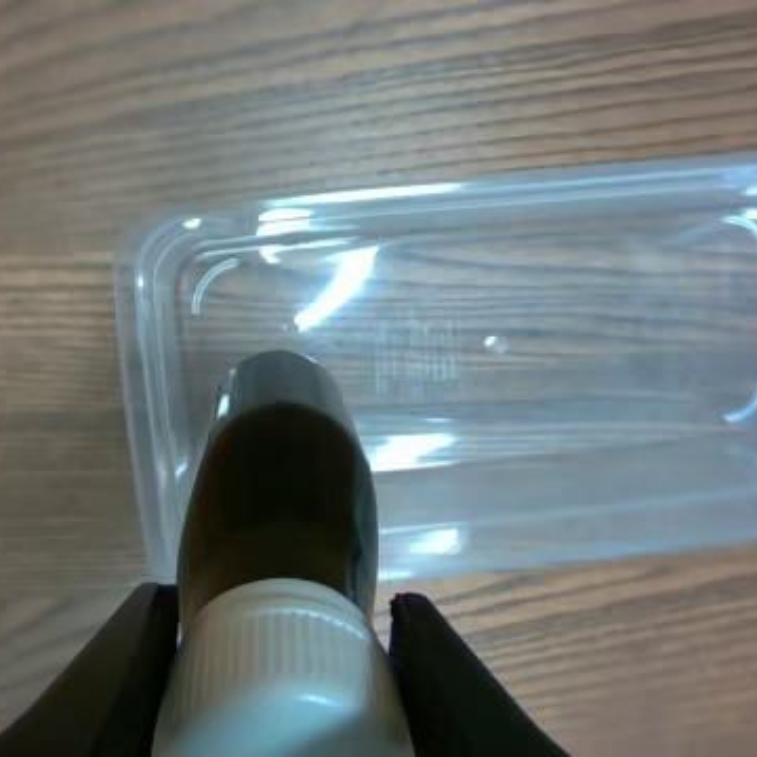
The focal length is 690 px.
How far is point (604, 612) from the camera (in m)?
0.350
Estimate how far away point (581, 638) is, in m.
0.351
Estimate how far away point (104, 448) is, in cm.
32.0
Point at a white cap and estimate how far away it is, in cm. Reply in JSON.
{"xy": [282, 690], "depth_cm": 7.0}
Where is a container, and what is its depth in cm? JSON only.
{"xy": [619, 339], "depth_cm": 33.1}
